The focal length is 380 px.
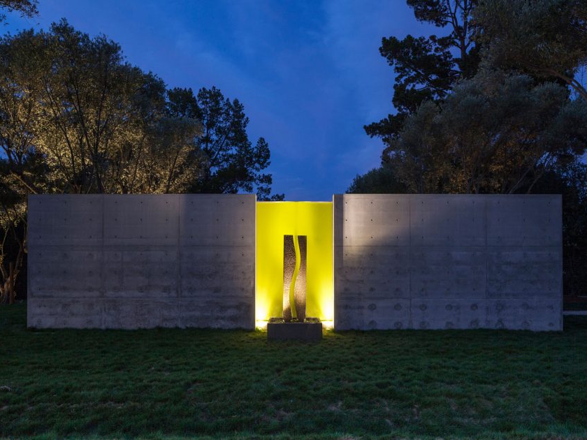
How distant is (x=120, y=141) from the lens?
13.1 meters

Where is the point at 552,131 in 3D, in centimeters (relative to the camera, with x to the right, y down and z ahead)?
(796, -272, 1179)

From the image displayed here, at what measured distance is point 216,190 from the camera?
21617mm

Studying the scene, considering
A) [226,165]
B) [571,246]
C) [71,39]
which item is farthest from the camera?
[226,165]

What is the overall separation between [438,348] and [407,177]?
8.32 m

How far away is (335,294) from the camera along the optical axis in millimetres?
8842

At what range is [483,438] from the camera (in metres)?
3.90

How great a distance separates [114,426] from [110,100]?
1043 centimetres

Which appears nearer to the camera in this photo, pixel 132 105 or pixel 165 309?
pixel 165 309

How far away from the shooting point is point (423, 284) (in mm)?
8768

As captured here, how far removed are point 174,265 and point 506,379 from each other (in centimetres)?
680

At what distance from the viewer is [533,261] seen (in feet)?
28.7

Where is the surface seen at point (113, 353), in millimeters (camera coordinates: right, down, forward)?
(-3232, 2404, 6900)

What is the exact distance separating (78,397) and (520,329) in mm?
8743

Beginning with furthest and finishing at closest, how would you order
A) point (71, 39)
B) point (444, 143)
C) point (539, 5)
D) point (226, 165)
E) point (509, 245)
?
point (226, 165) → point (444, 143) → point (71, 39) → point (509, 245) → point (539, 5)

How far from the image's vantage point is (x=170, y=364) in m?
6.28

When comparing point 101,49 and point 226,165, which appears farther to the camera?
point 226,165

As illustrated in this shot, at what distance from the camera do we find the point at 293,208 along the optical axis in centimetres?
959

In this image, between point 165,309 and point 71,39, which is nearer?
point 165,309

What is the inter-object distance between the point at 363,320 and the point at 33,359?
641 cm

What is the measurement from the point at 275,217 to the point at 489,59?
5607 mm

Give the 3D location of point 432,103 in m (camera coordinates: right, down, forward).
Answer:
(4.94, -4.15, 13.60)

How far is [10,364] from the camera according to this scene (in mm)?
6258
